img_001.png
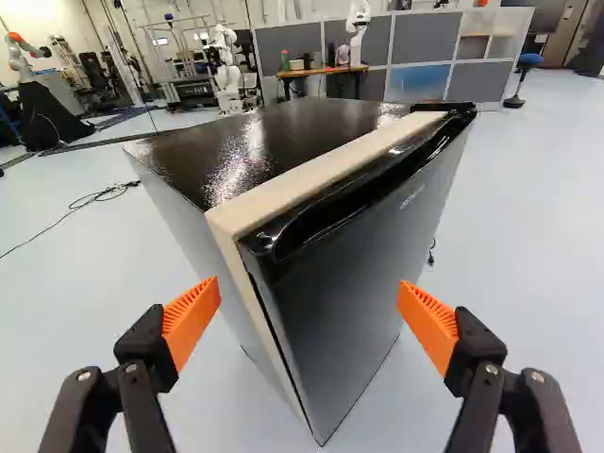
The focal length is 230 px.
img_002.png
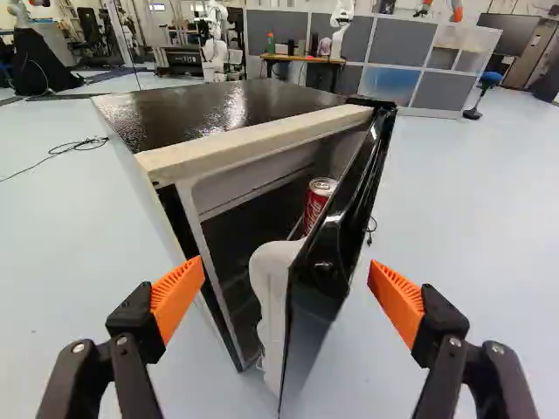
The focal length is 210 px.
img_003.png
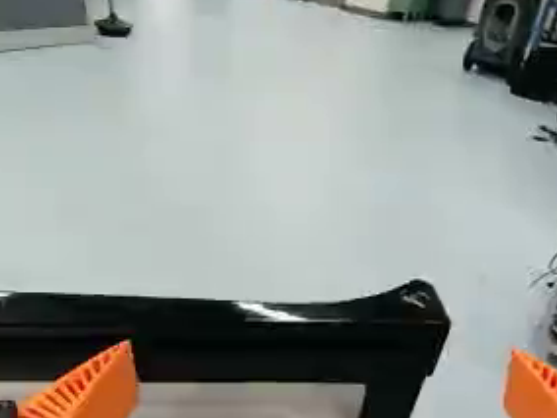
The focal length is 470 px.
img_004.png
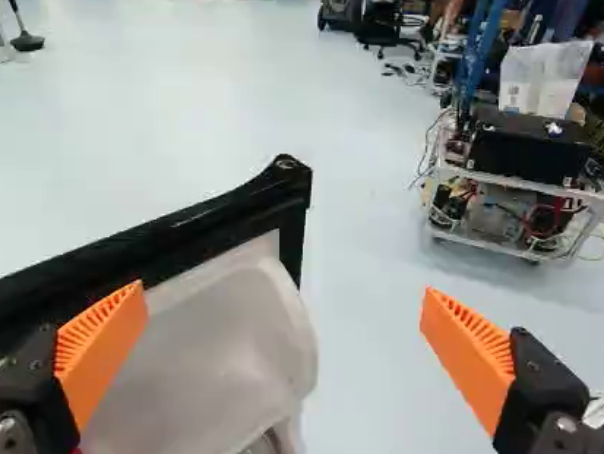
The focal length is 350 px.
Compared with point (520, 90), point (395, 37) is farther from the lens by 2.686 m.
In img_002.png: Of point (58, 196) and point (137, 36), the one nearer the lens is point (58, 196).
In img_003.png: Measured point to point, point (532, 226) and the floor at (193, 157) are 1.572 m apart.
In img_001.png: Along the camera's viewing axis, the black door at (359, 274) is 0.286 m out.
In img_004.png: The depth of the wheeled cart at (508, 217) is 1.251 m.
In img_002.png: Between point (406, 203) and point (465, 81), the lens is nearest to point (406, 203).
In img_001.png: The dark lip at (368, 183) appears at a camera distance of 0.235 m.
